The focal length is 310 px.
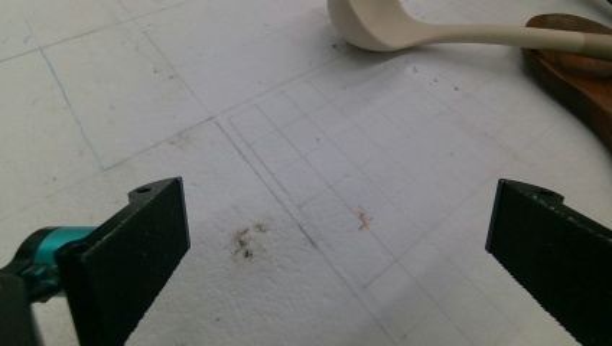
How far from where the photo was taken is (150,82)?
0.657ft

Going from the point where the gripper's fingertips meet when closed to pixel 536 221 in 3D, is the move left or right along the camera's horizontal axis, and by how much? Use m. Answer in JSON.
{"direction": "right", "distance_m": 0.049}

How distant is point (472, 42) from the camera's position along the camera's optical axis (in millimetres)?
214

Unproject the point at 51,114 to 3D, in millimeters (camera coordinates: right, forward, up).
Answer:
(-150, 183, 35)

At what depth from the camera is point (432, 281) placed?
138mm

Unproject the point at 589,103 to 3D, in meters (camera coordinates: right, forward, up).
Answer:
(0.169, 0.186, 0.042)

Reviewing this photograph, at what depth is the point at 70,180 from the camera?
15.9 centimetres

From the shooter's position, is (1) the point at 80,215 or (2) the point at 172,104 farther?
(2) the point at 172,104

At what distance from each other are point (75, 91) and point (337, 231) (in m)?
0.183

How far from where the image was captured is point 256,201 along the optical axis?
15.7 centimetres

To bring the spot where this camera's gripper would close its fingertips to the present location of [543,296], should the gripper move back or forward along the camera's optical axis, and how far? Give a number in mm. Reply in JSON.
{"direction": "back", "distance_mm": 37}

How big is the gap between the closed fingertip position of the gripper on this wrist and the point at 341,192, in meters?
0.049

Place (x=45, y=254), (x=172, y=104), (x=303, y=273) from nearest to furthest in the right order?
(x=45, y=254) → (x=303, y=273) → (x=172, y=104)

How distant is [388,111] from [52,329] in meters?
0.187

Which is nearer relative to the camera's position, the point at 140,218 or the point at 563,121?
the point at 140,218

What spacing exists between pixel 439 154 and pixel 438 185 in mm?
21

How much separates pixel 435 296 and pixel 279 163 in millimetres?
98

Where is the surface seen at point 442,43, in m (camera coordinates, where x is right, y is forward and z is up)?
(0.103, 0.236, 0.098)

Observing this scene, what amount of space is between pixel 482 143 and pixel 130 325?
19.0cm

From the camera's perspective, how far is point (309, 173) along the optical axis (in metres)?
0.167

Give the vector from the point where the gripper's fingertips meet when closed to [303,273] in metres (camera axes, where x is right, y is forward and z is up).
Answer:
(-0.011, 0.025, -0.037)

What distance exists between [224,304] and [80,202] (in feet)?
0.295

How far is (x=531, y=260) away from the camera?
3.16 inches

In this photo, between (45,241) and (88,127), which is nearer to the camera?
(45,241)

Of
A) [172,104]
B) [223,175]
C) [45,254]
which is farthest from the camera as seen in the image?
[172,104]

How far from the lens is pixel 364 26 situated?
18.6 centimetres

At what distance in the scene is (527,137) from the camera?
18.7 cm
